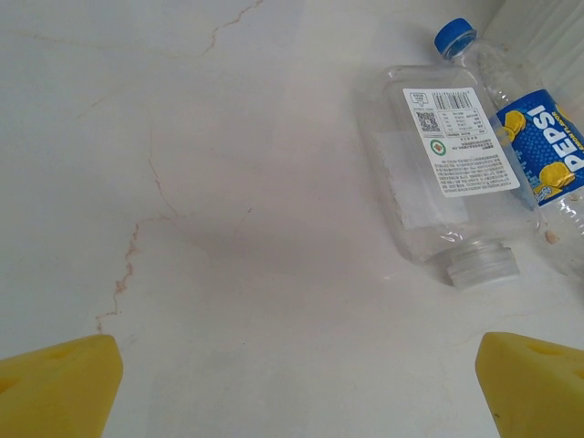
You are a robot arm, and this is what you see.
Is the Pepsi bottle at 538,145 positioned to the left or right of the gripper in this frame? right
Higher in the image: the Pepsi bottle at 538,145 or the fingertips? the Pepsi bottle at 538,145
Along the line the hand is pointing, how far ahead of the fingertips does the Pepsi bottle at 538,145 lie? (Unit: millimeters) 187 mm
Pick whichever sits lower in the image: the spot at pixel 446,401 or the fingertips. the spot at pixel 446,401
